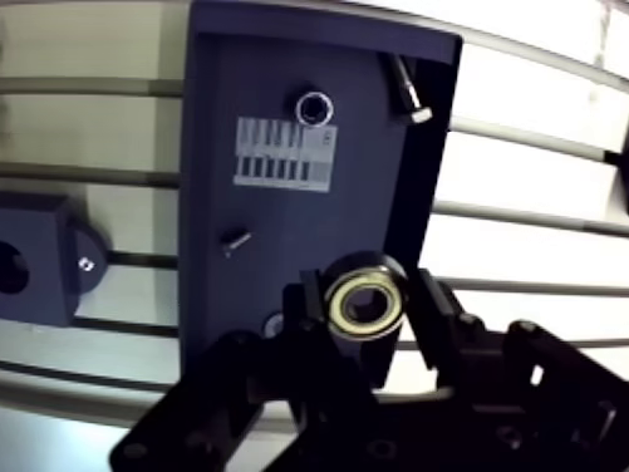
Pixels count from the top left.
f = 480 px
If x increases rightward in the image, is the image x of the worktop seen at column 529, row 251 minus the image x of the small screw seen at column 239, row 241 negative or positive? positive
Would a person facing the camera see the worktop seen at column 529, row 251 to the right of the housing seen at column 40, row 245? no
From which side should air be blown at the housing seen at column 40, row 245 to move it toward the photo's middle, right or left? left
